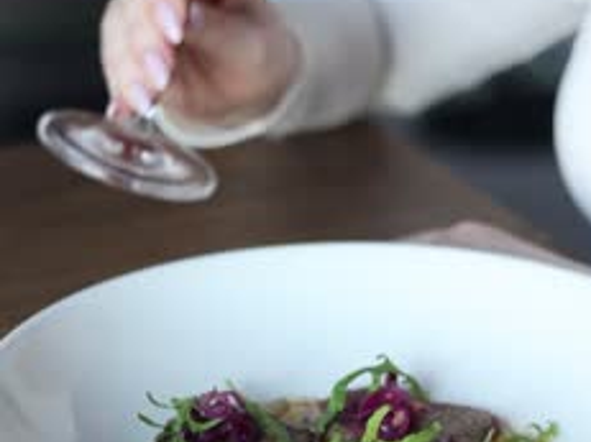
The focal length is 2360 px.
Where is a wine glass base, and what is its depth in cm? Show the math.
Pixel: (126, 157)
Endpoints: (39, 123), (216, 187)
Size in the image = √((216 - 39)² + (187 - 123)²) = 188 px
Real size ≈ 8.3 cm
Depth = focal length · real size / size in the image = 2360 · 8.3 / 188 = 104.2 cm
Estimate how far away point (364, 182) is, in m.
1.081
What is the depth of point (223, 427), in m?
0.815
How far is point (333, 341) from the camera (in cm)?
89.6
